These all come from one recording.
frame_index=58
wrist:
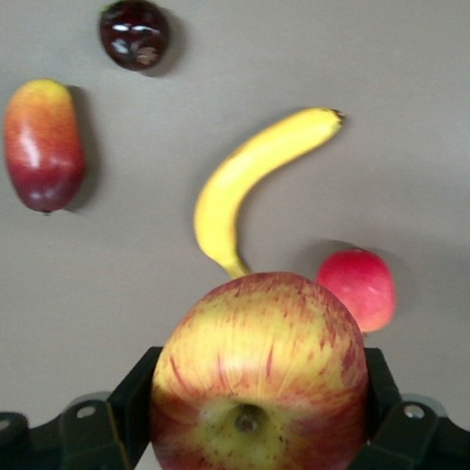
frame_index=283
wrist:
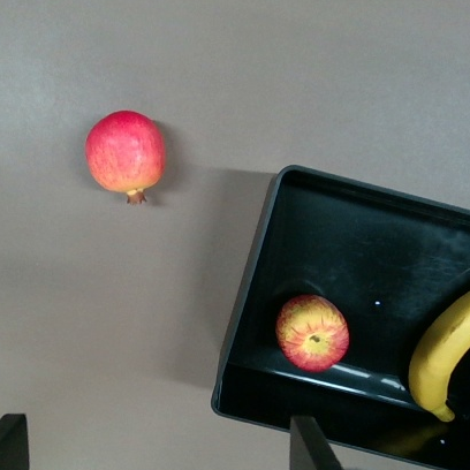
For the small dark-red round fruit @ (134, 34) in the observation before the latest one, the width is 0.058 m.
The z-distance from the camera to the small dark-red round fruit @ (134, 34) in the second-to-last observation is 0.358 m.
